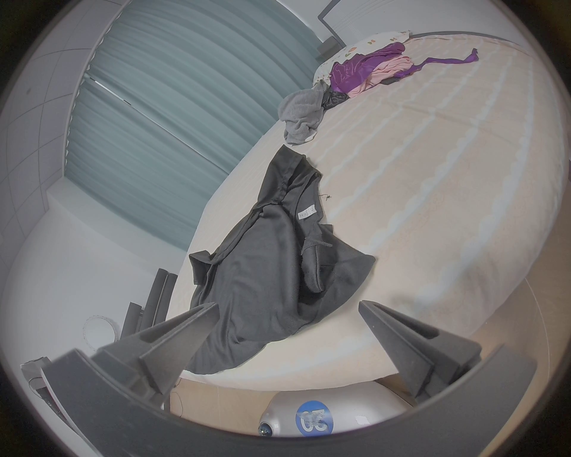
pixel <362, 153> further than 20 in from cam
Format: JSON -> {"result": false}
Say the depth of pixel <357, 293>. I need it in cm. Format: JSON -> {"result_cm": 14.0}
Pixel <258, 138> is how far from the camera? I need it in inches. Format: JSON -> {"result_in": 57.0}
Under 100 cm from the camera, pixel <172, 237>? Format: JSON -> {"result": false}
